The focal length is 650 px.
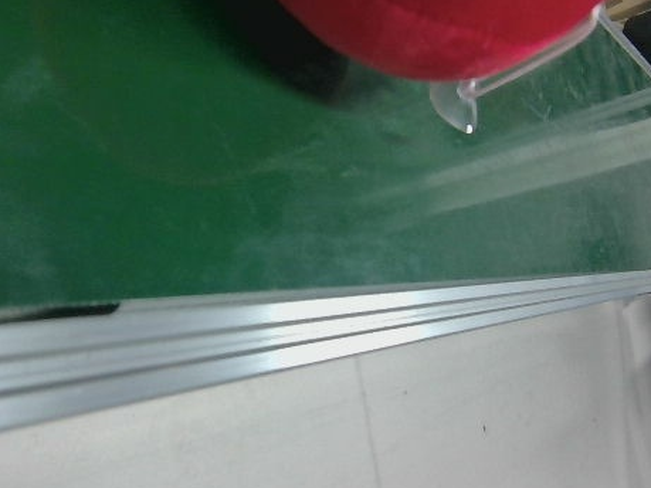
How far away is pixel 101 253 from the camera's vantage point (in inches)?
5.58

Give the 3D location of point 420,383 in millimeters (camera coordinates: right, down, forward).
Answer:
(92, 135, 631)

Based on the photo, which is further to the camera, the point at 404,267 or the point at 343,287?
the point at 404,267

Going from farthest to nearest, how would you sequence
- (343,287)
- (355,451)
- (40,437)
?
(355,451) → (40,437) → (343,287)

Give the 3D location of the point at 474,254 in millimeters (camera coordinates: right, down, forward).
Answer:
(69, 5, 300)

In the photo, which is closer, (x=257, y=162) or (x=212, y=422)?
(x=257, y=162)

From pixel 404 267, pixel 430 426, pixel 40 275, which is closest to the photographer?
pixel 40 275

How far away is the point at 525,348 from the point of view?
85.8cm

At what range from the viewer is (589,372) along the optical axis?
104.9cm

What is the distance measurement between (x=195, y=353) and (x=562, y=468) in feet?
2.746

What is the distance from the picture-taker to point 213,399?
0.422m

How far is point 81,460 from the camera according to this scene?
343 mm

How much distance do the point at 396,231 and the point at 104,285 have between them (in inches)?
5.11

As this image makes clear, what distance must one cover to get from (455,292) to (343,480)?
0.286m

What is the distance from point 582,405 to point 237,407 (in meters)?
0.725

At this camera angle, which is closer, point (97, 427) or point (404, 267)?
point (404, 267)

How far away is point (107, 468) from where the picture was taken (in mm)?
353

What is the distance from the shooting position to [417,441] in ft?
1.977

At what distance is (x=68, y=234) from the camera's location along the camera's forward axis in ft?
0.448

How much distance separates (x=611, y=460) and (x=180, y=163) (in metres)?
1.073

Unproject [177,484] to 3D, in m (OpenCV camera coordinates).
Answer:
(-0.087, 0.141, 0.386)

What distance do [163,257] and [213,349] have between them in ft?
0.088

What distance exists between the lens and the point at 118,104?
0.505ft
